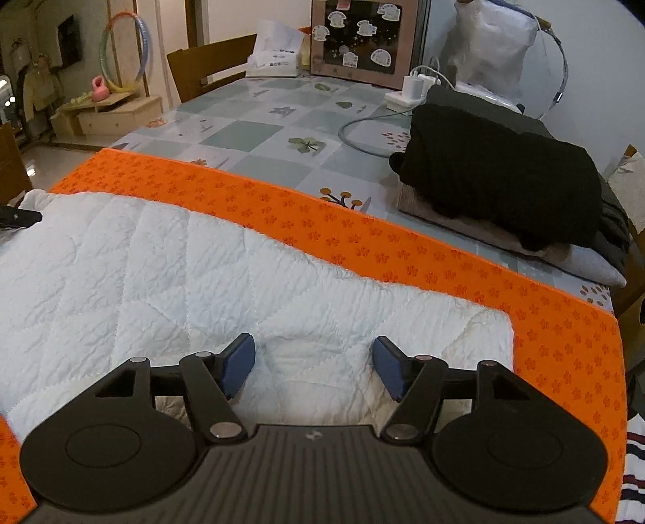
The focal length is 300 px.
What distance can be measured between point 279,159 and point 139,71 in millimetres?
2903

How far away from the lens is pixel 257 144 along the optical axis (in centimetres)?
39.0

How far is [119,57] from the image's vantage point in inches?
78.82

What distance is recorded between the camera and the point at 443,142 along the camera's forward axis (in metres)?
0.242

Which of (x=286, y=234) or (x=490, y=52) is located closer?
(x=286, y=234)

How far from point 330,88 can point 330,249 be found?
0.521 metres

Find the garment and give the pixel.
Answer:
(161, 275)

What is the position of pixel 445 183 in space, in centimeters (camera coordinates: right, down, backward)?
(12.3, -8.0, -25.0)

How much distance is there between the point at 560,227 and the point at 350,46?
655 millimetres

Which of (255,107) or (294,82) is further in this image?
(294,82)

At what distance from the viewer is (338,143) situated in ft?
1.300

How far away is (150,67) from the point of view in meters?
2.002

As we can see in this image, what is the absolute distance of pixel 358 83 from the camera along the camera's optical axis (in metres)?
0.644

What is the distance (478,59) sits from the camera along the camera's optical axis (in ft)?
1.340

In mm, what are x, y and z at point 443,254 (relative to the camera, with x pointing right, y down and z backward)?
(120, -15, -258)

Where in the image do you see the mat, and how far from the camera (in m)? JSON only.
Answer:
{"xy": [404, 241], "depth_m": 0.267}

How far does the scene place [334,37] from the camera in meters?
0.589

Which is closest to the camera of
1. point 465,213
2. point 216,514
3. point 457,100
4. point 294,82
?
point 216,514

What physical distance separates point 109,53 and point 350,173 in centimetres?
349.4
